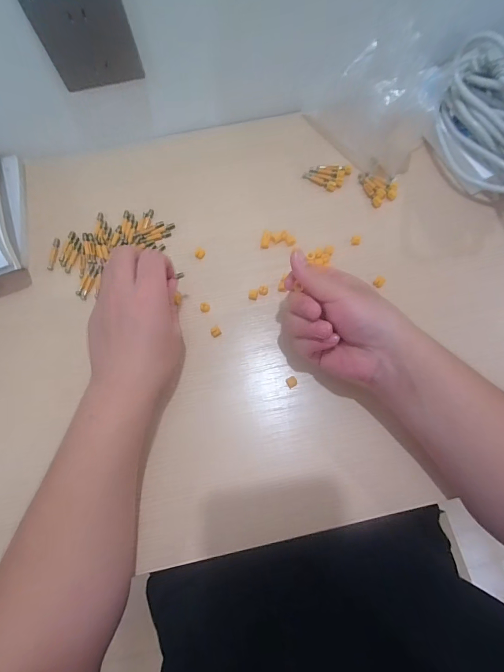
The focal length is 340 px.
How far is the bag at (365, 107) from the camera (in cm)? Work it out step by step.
Opposite edges: (424, 35), (327, 139)
Actual size: about 17.2 cm
Apparent size = sqrt((424 - 327)^2 + (139 - 35)^2) = 142 px
Depth = focal length * actual size / apparent size = 340 * 17.2 / 142 = 41.2 cm
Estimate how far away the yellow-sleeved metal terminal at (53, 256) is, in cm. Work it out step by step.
Opposite edges: (58, 238), (50, 271)
Actual size: about 4.0 cm
Apparent size = sqrt((58 - 50)^2 + (271 - 238)^2) = 34 px
Depth = focal length * actual size / apparent size = 340 * 4.0 / 34 = 40.0 cm
